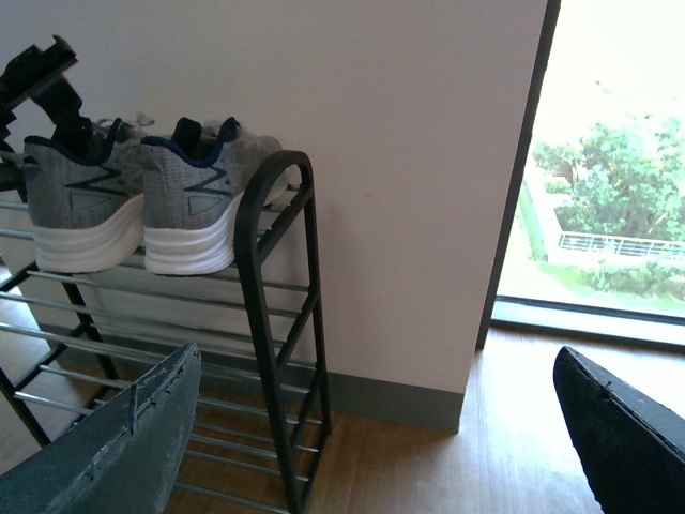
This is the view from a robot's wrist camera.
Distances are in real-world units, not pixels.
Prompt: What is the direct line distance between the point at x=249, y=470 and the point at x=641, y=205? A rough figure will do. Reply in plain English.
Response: approx 41 in

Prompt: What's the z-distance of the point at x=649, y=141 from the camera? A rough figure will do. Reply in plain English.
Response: 36 in.

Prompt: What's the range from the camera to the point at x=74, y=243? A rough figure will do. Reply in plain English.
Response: Close to 14 in.

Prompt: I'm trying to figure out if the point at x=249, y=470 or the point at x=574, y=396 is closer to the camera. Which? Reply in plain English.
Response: The point at x=574, y=396 is nearer.

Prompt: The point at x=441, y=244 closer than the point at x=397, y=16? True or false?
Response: false

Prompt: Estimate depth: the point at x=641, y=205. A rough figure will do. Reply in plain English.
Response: Maybe 39 in.

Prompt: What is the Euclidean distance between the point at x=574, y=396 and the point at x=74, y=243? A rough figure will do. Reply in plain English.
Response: About 16 in apart.

